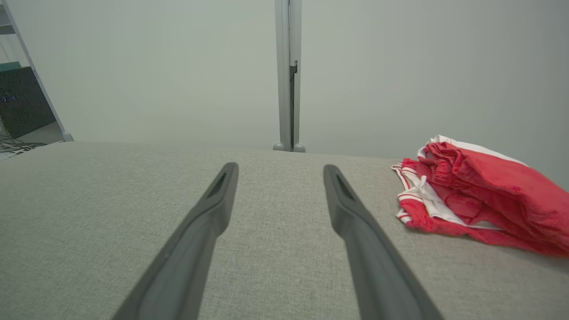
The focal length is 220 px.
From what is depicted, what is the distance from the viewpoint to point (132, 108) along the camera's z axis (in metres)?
0.803

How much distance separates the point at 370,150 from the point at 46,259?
2.373 feet

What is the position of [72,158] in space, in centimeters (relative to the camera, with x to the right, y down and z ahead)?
(-44.2, 0.7, 44.1)

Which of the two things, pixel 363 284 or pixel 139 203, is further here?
pixel 139 203

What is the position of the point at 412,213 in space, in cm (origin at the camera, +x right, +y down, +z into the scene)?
(14.8, 6.6, 24.9)

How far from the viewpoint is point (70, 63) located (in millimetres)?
767

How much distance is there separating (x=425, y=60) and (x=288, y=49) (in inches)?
14.10

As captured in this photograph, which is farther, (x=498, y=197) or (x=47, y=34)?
(x=47, y=34)

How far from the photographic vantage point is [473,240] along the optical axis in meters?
0.233

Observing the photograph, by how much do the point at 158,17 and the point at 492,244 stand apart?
0.880 m

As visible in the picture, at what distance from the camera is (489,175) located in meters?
0.210

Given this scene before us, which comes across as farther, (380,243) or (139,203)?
(139,203)

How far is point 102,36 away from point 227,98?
0.465 meters

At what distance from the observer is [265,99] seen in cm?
68.2

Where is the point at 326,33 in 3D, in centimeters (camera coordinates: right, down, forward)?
(11.3, -32.0, 57.0)

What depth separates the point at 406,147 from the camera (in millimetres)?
665

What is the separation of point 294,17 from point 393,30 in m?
0.252

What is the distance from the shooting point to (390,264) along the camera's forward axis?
0.205 ft

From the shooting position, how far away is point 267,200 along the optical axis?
29.2cm

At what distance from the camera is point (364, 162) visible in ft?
1.298

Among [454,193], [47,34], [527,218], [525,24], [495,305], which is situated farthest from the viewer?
[47,34]

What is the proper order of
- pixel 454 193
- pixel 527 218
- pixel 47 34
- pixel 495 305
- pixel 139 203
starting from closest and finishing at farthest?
pixel 495 305 → pixel 527 218 → pixel 454 193 → pixel 139 203 → pixel 47 34

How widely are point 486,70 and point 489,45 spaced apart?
6.0 centimetres
